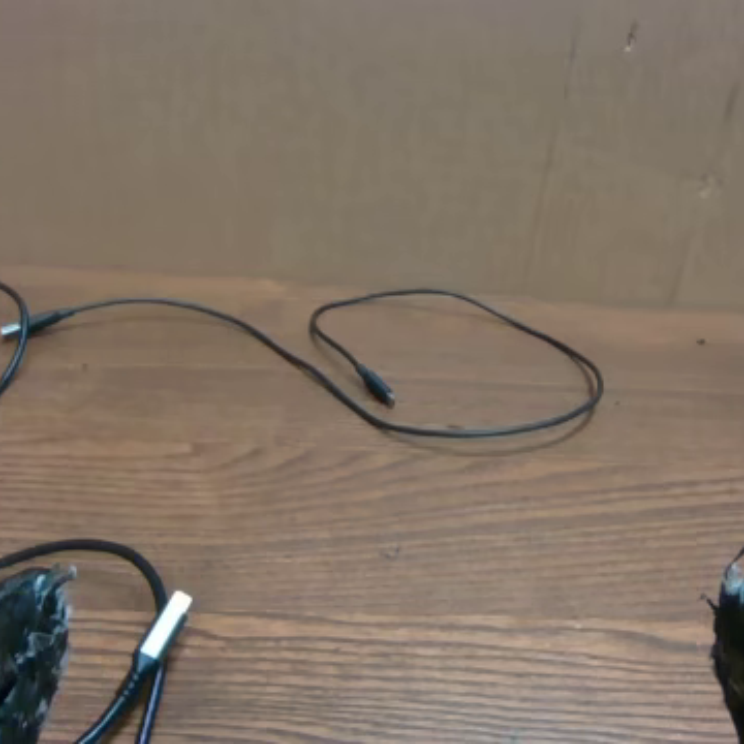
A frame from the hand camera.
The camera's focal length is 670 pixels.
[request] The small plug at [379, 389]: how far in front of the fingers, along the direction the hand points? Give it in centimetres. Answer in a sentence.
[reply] The gripper's remaining advance to be level with the small plug at [379, 389] is 33.4 cm.
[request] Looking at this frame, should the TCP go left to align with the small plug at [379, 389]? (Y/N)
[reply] Y
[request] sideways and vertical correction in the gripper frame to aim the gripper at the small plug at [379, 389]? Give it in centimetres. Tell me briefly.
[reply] Move 1.5 cm left and 13.8 cm down.
